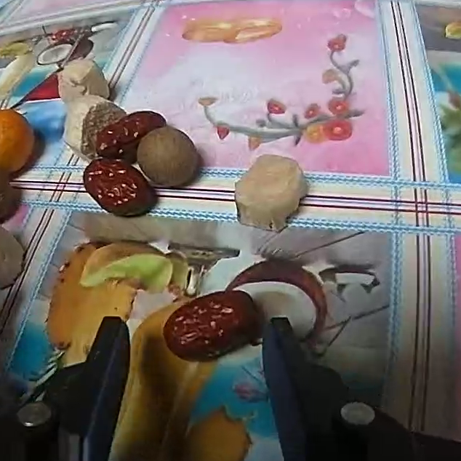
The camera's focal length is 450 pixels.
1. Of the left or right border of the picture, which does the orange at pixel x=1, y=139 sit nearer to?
left
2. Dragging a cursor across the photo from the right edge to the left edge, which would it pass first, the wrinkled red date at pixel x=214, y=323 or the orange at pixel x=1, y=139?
the wrinkled red date
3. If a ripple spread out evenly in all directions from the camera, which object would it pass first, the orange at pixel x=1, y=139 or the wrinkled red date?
the wrinkled red date
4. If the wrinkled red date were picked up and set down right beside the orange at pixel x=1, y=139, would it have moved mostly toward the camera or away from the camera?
away from the camera
